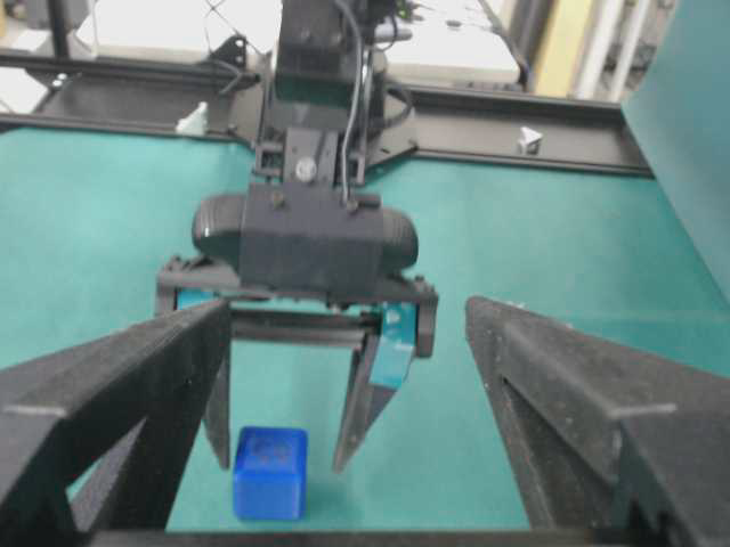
At what distance from the camera does the spot at (71, 139) appear, in cm?
Answer:
70.9 cm
block visible?
Answer:
yes
Tell me the distance from the viewpoint to the black frame rail located at (513, 137). (Unit: cm)
Answer:
81.7 cm
What's the depth of the spot at (365, 339) in this frame, in cm?
Answer:
33.8 cm
